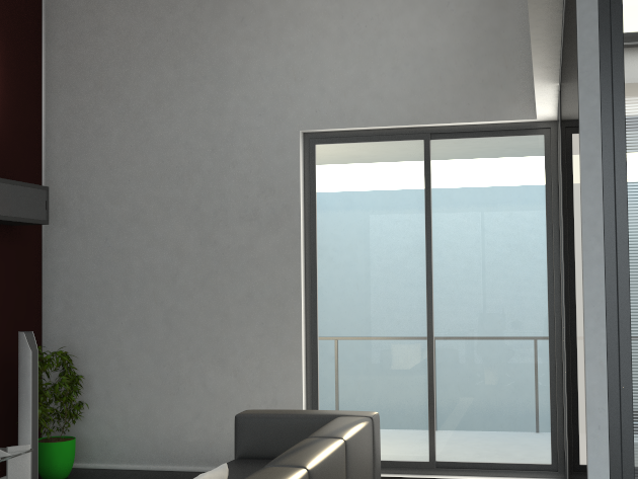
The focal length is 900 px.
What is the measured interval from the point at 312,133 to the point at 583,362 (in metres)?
4.97

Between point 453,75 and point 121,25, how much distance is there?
2815 millimetres

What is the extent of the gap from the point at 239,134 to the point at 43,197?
5.27 ft

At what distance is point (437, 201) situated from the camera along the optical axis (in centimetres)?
698

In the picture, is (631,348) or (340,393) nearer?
(631,348)

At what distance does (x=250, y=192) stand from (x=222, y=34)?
1.31 meters

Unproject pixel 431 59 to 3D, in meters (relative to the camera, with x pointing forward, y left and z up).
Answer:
(6.91, -0.87, 1.39)

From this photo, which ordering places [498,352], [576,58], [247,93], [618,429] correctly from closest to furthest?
1. [618,429]
2. [576,58]
3. [498,352]
4. [247,93]

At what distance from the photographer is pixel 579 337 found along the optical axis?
2764mm

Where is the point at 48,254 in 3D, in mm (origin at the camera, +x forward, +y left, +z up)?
(7659, 2265, -128)

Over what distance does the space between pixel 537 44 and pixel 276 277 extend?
10.7ft

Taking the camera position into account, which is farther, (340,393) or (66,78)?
(66,78)

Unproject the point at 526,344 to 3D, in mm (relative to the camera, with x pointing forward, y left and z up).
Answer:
(6764, -1577, -802)

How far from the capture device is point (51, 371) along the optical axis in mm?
7606

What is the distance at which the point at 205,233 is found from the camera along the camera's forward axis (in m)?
7.32

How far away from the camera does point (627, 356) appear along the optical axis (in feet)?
7.10

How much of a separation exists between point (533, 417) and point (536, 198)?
1.66 m

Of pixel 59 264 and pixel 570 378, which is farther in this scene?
pixel 59 264

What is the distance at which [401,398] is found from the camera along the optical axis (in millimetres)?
6964

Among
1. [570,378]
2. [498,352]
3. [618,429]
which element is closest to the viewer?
[618,429]

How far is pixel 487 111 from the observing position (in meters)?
6.78

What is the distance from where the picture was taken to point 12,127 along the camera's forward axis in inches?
288

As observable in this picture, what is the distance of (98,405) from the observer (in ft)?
24.6
